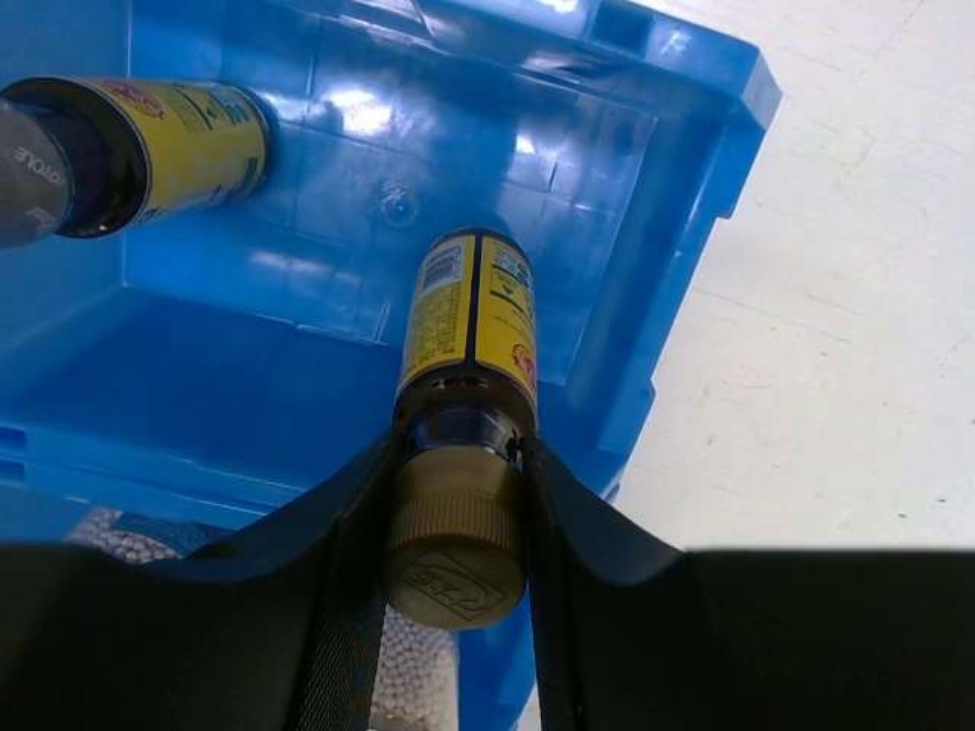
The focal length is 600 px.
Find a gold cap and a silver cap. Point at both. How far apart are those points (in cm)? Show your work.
Gold cap: pixel (454, 552), depth ≈ 11.5 cm
Silver cap: pixel (35, 174), depth ≈ 11.0 cm
Gap in the image plane ≈ 10.6 cm
Depth gap = 11.5 - 11.0 = 0.5 cm
Distance = √(gap in the image plane² + depth gap²) = √(10.6² + 0.5²) = 10.6 cm
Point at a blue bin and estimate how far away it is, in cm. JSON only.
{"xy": [198, 361], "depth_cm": 22.0}
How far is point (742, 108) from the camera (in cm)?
15.3
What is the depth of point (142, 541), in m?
0.202
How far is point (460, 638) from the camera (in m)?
0.330
